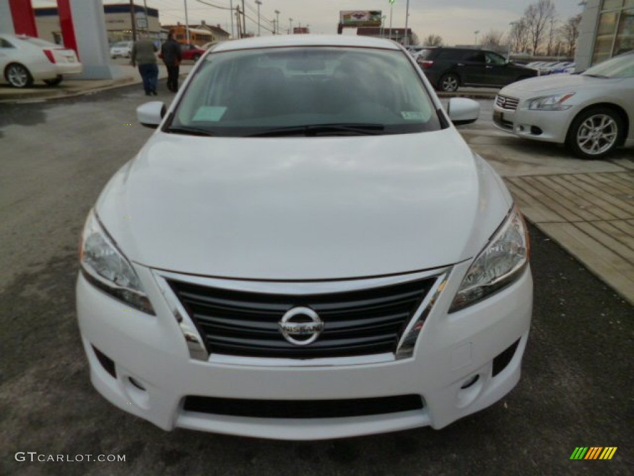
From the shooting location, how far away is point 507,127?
24.7 feet

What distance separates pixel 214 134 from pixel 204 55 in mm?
1121

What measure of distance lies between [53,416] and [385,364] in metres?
1.50

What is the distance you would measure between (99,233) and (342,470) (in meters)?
1.27

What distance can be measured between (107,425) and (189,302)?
2.90 ft

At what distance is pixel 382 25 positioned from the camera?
66.2 metres

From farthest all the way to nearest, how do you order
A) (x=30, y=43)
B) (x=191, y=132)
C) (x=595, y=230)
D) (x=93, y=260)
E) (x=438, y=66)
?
1. (x=438, y=66)
2. (x=30, y=43)
3. (x=595, y=230)
4. (x=191, y=132)
5. (x=93, y=260)

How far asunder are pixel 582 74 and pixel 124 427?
802 cm

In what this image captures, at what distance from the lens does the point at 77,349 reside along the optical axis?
2588 millimetres

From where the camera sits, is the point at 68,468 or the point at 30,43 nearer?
the point at 68,468

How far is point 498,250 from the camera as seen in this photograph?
1808 millimetres

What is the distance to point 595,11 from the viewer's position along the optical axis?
1605cm

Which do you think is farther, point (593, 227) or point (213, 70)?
point (593, 227)

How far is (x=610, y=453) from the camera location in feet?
6.27

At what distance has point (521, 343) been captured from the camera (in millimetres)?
1879

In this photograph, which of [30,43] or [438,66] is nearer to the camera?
[30,43]

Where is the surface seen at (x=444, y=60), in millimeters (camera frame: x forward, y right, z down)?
(16719, 4303, -5970)

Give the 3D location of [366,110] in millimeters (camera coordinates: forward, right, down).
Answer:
(2789, 280, -718)

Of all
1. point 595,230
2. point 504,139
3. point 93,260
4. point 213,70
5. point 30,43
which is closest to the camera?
point 93,260

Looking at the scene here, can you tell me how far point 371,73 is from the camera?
308cm

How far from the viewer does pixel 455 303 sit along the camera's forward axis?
163cm

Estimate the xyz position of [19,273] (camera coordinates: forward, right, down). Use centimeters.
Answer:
(342, -205, 24)

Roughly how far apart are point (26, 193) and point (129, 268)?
167 inches
